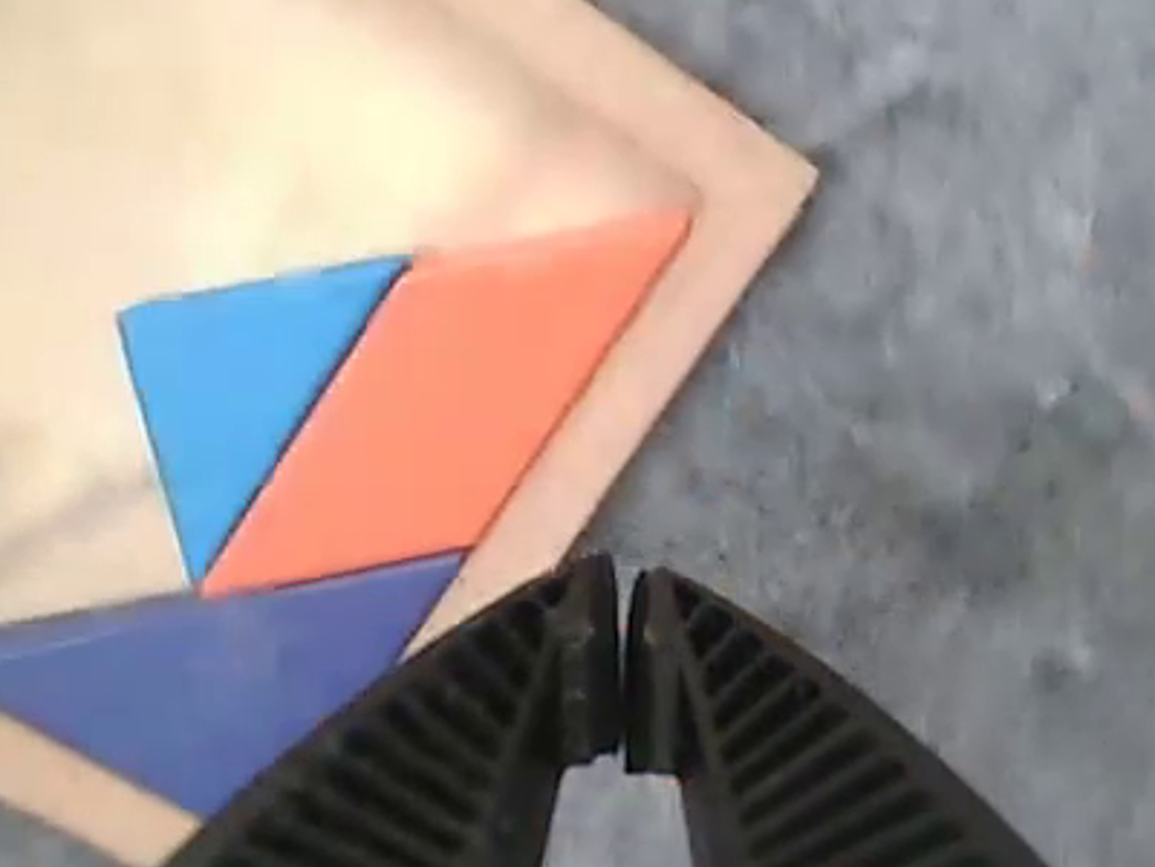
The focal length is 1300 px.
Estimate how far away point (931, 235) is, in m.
0.17
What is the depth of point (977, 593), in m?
0.18
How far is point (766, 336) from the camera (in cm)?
17.3
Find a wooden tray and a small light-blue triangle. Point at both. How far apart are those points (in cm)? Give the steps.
Wooden tray: pixel (122, 33), depth ~ 15.5 cm
Small light-blue triangle: pixel (232, 362), depth ~ 15.6 cm
Gap across the image ~ 4.1 cm
Depth gap = 15.6 - 15.5 = 0.1 cm
Total distance = sqrt(gap across the image**2 + depth gap**2) = sqrt(4.1**2 + 0.1**2) = 4.1 cm
